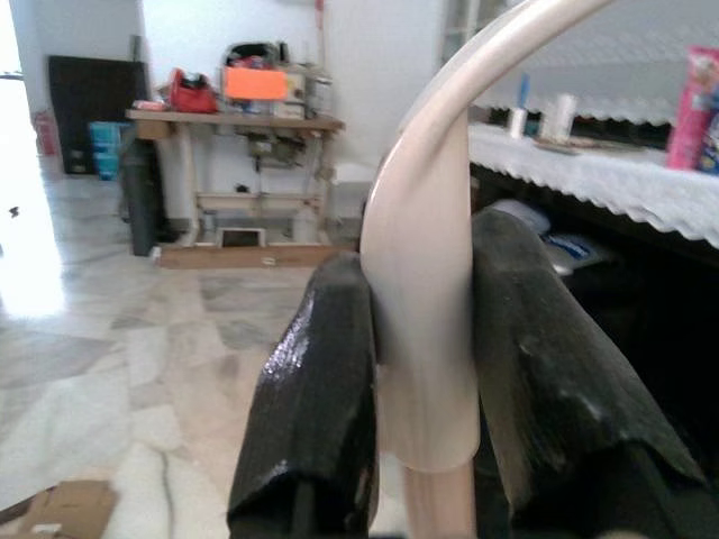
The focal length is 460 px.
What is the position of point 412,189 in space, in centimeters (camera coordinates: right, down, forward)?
(0.9, -1.2, 7.3)

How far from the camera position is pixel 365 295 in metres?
0.080

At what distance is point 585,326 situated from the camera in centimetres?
6.5

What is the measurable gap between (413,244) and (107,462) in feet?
4.092

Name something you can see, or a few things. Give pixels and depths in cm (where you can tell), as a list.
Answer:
- workbench (226, 118)
- dustpan handle (433, 225): 7.6 cm

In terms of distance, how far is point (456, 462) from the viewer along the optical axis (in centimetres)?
10.2

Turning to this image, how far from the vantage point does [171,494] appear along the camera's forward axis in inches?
39.09

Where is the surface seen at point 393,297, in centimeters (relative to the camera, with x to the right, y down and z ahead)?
(0.6, 0.6, 8.1)

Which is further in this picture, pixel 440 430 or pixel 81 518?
pixel 81 518

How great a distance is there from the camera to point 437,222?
0.076m

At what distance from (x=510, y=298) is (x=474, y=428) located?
0.043 meters

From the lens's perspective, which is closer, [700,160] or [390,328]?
[390,328]

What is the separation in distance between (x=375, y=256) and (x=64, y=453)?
4.280 ft

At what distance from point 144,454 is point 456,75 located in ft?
4.110

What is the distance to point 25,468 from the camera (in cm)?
103.5

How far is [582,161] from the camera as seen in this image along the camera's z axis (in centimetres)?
115.9

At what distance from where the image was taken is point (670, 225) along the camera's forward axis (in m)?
0.927

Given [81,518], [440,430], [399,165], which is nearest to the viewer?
[399,165]
